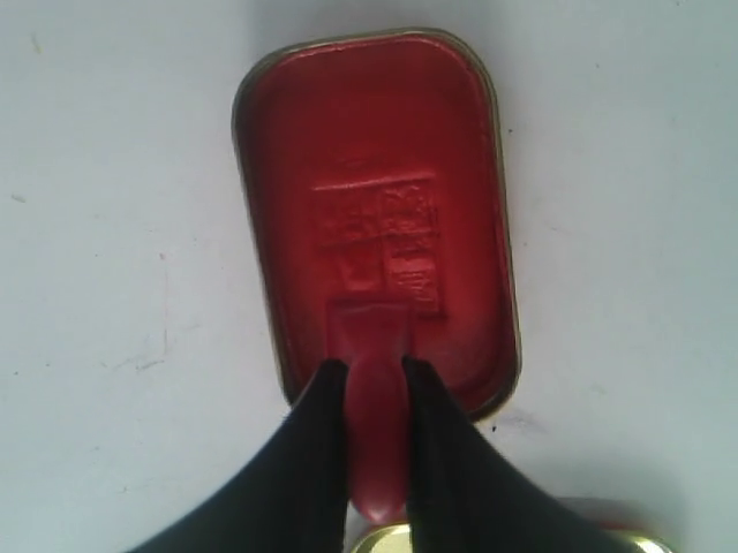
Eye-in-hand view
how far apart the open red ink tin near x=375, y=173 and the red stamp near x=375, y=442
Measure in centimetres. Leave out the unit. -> 11.3
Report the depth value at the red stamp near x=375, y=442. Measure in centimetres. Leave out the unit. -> 10.0
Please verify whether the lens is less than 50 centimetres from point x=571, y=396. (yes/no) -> Yes.
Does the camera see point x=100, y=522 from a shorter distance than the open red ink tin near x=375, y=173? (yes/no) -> No.
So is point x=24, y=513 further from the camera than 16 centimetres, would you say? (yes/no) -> Yes.
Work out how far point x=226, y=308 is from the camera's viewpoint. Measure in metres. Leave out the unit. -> 0.214
